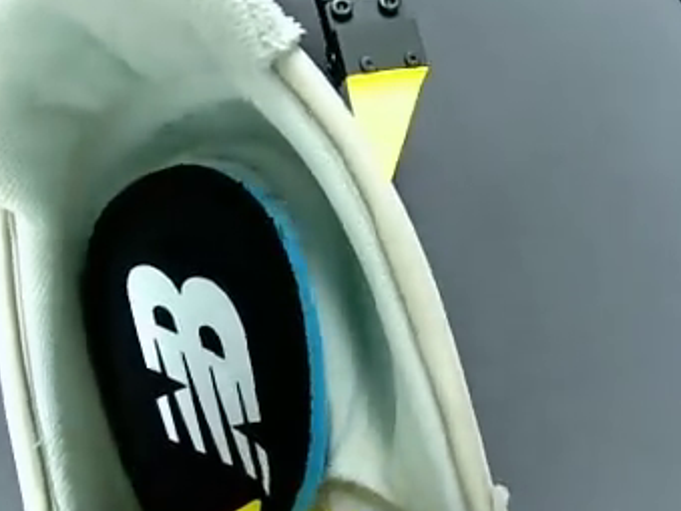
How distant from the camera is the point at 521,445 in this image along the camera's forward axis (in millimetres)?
132

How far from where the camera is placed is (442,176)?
148 mm

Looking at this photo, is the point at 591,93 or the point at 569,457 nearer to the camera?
the point at 569,457

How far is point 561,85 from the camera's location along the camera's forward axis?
15.7 centimetres

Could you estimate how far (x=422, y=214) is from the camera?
14.5 cm

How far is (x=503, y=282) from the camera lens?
0.14m

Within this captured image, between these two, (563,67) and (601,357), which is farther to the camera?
(563,67)

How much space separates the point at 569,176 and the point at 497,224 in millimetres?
42

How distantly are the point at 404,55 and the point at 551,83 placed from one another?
4.02 inches

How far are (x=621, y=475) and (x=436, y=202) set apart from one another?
0.440 ft

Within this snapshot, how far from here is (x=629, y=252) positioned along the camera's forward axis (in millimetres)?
145

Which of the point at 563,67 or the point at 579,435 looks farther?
the point at 563,67

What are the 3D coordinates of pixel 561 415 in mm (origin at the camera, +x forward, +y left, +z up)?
(134, -85, -54)

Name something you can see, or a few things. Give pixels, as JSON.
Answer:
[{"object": "black insole", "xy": [197, 359]}]

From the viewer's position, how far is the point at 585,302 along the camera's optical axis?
0.463 feet

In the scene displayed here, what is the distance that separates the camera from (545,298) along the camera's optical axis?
14.1 cm

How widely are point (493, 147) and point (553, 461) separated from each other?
4.65 inches

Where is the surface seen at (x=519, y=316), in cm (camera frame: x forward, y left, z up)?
(14.0, -6.4, -1.9)
